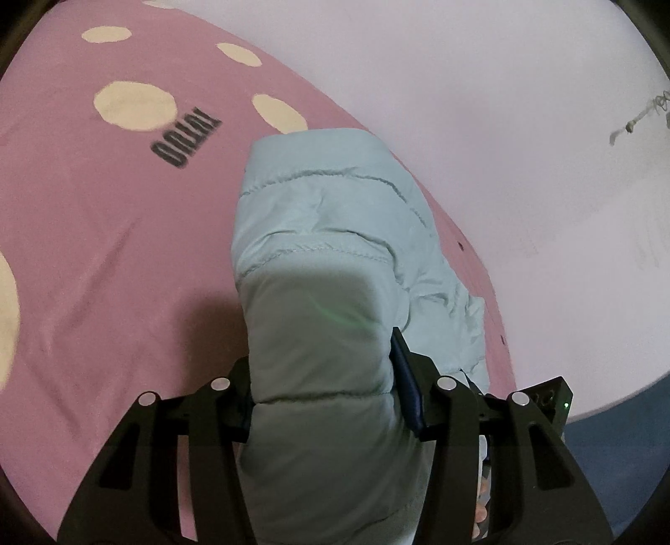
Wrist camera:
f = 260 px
**What's the z-distance of the point at (350, 442) from the camera?
(a) 76 mm (b) 41 mm (c) 143 mm**
(a) 76 mm

**What's the z-distance of the point at (304, 274) from the camera?
(a) 97 mm (b) 53 mm**
(a) 97 mm

**What's the z-distance of the point at (297, 78) from the camera?
(a) 449 mm (b) 243 mm (c) 131 mm (d) 829 mm**
(a) 449 mm

**What's the z-distance of the point at (299, 418) from the camera?
(a) 77 mm (b) 42 mm (c) 23 mm**
(a) 77 mm

**What's the z-distance of the point at (260, 347) from the camera?
(a) 90 mm (b) 131 mm (c) 61 mm**
(a) 90 mm

**What's the z-distance of the point at (276, 347) from the camera?
(a) 48 mm (b) 26 mm (c) 163 mm (d) 88 mm**
(d) 88 mm

**Can you tell how far the point at (251, 94) is from the camera?
(a) 921 mm (b) 519 mm (c) 292 mm**
(c) 292 mm

